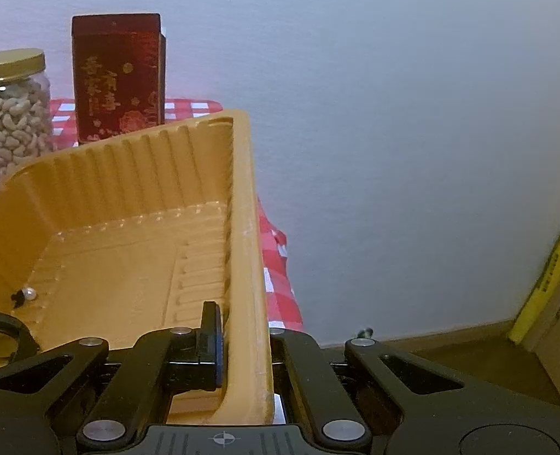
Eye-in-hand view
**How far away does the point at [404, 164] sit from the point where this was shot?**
Roughly 858 millimeters.

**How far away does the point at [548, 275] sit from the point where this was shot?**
Roughly 1206 millimeters.

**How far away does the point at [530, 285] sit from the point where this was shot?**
Roughly 1274 millimeters.

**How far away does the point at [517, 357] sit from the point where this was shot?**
Roughly 1311 millimeters.

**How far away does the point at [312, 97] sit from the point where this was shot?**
Roughly 727 millimeters.

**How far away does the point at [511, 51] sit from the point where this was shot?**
Roughly 757 millimeters.

